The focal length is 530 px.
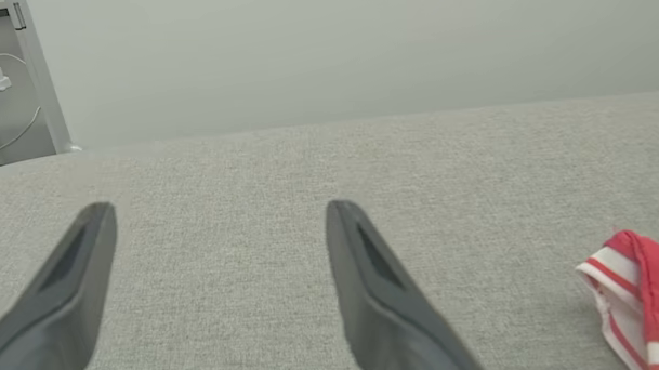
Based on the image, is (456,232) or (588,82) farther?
(588,82)

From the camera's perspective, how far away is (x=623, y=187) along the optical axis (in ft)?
1.18

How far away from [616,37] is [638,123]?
33.0 cm

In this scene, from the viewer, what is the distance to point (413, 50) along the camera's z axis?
0.70m

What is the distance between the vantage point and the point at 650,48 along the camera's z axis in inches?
28.81

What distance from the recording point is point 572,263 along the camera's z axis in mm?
301

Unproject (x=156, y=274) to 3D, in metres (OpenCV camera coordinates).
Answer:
(-0.101, 0.053, 0.299)

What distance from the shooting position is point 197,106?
2.340ft

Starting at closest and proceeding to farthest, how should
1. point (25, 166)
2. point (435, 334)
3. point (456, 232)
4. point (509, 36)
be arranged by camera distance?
point (435, 334) → point (456, 232) → point (25, 166) → point (509, 36)

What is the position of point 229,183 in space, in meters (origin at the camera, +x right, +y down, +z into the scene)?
(-0.072, -0.002, 0.384)

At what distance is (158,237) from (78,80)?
455 mm

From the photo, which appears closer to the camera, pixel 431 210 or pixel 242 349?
pixel 242 349

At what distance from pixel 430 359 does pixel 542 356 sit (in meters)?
0.20

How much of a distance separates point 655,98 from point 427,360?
49.1 cm

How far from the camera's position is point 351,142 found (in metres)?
0.43

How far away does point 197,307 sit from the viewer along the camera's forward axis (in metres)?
0.28

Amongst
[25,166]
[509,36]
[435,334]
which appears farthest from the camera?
[509,36]

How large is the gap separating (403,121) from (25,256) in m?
0.32

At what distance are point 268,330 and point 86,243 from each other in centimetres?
19.0

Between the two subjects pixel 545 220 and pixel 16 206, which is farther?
pixel 16 206

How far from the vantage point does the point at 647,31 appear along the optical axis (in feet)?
2.36

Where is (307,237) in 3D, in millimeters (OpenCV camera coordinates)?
(-13, 31, 325)

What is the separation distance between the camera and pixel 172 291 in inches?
11.34
